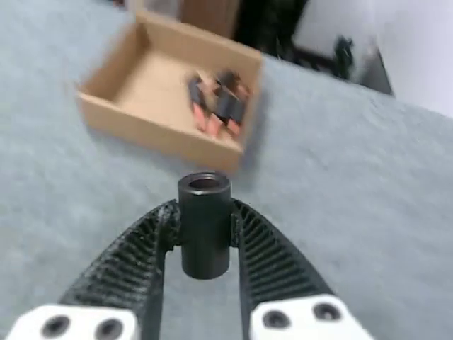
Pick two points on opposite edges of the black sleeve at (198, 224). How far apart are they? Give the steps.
True size ≈ 1.7 cm
Edges: (180, 224), (230, 226)
Apparent size = sqrt((230 - 180)^2 + (226 - 224)^2) = 50 px
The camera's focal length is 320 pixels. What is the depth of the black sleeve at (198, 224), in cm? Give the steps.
Depth = focal length * true size / apparent size = 320 * 1.7 / 50 = 10.9 cm
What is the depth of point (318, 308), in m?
0.08
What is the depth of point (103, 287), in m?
0.08
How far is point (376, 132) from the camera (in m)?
0.39
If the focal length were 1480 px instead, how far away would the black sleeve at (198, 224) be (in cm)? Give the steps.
Depth = focal length * true size / apparent size = 1480 * 1.7 / 50 = 50.3 cm
